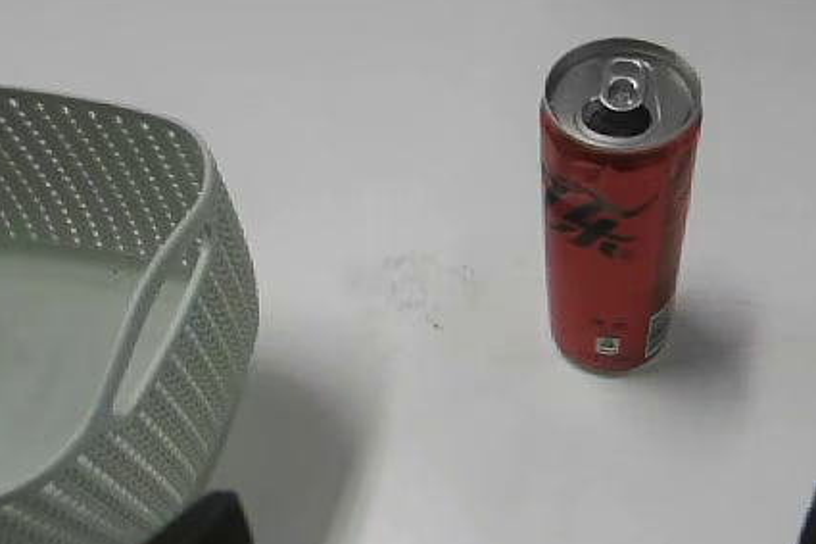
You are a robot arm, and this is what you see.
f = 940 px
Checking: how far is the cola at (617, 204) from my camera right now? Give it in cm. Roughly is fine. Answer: roughly 31 centimeters
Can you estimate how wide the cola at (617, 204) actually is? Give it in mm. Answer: roughly 49 millimeters
